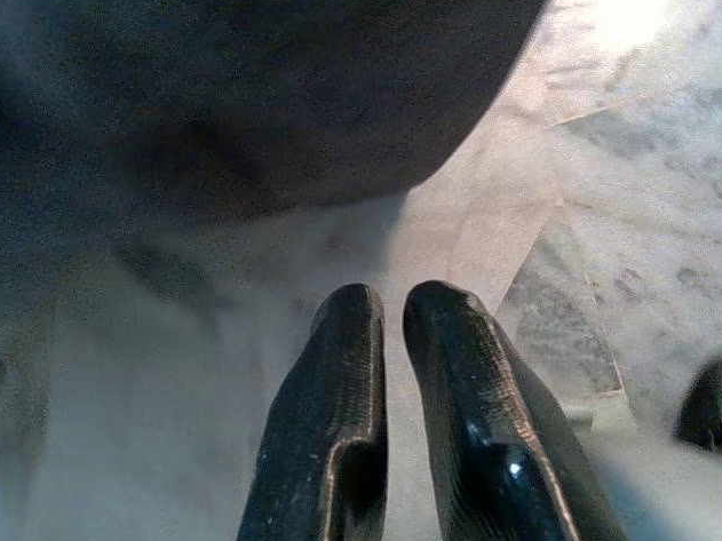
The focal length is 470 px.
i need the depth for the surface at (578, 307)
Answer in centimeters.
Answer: 59.4 cm.
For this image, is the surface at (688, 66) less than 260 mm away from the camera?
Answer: No.
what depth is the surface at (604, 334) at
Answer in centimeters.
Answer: 58.5 cm.
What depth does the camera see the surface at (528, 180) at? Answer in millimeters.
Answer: 614 mm.
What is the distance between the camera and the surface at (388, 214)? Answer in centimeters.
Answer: 64.2 cm.
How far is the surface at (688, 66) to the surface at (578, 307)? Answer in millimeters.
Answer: 347 mm.
